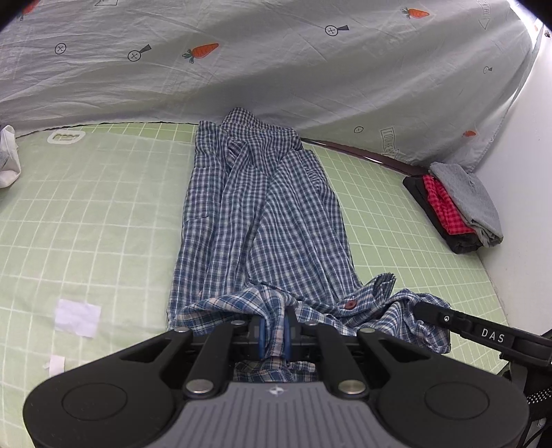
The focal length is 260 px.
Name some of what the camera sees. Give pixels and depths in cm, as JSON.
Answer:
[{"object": "blue-and-white checked shirt", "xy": [262, 213], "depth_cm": 36.6}]

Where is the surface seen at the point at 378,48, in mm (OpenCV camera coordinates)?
(232, -458, 410)

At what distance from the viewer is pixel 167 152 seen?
433 millimetres

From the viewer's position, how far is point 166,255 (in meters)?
0.31

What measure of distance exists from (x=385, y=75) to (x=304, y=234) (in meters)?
0.48

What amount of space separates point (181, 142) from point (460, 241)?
0.72 m

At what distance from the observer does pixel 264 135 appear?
514 mm

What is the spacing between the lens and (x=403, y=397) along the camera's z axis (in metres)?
0.05

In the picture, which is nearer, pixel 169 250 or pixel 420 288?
pixel 169 250

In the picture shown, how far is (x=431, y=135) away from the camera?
0.63m

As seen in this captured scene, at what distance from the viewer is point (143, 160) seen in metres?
0.40

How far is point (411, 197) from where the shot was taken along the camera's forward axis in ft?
2.23

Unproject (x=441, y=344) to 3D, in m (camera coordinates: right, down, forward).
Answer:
(0.158, 0.089, 0.198)

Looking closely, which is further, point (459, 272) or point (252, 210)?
point (459, 272)

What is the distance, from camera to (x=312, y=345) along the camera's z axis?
0.10 metres

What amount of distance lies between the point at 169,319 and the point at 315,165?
1.334 feet

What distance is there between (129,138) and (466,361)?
0.81 m

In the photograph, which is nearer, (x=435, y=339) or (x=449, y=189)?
(x=435, y=339)
